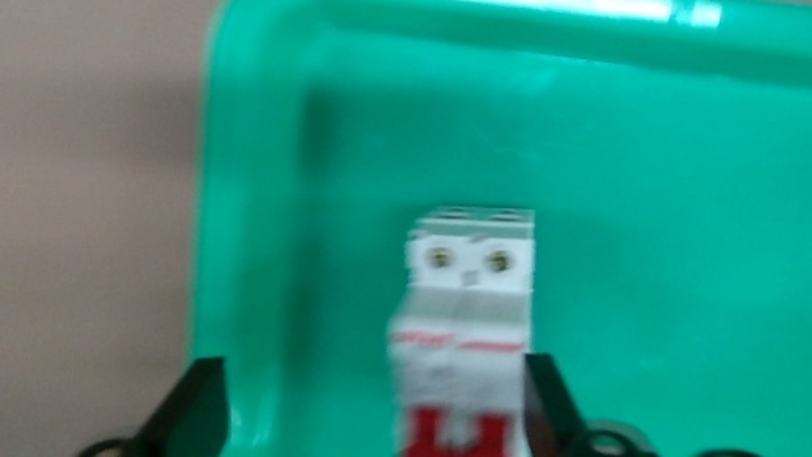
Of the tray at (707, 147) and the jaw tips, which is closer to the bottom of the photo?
the jaw tips
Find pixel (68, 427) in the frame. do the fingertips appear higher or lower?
higher
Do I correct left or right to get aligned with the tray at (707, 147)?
right
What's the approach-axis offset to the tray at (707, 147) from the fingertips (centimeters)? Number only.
5.5
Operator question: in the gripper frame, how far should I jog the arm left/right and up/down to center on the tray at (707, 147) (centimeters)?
right: 11.5; up: 5.6
